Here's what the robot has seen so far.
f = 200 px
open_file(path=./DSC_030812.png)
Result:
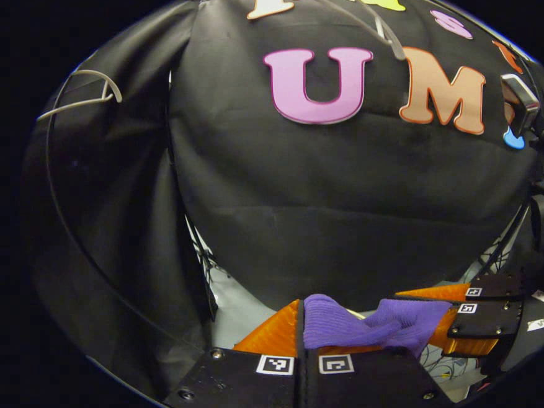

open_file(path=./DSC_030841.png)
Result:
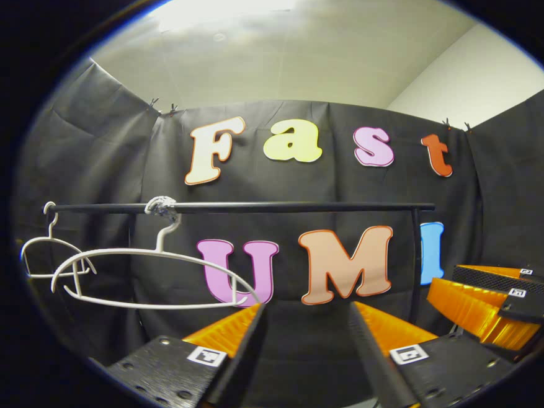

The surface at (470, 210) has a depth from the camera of 527 millimeters.
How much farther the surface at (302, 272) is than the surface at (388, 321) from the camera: 492 millimeters.
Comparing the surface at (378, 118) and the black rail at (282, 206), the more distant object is the surface at (378, 118).
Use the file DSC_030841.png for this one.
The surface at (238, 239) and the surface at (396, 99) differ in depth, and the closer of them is the surface at (238, 239).
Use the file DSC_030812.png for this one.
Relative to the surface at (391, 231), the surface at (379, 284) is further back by 94 millimeters.
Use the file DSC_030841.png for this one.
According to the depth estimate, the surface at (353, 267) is 558 millimeters from the camera.
